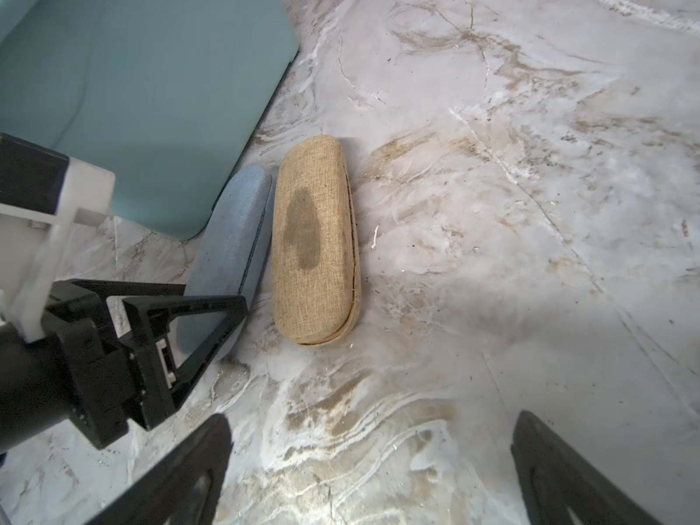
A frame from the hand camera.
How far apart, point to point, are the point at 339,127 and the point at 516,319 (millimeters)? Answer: About 221 mm
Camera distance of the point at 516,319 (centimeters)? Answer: About 16.3 cm
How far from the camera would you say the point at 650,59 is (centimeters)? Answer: About 17.8 cm
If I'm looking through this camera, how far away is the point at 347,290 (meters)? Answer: About 0.196 m
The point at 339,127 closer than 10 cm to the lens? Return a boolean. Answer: False
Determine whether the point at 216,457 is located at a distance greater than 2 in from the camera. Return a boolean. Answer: True
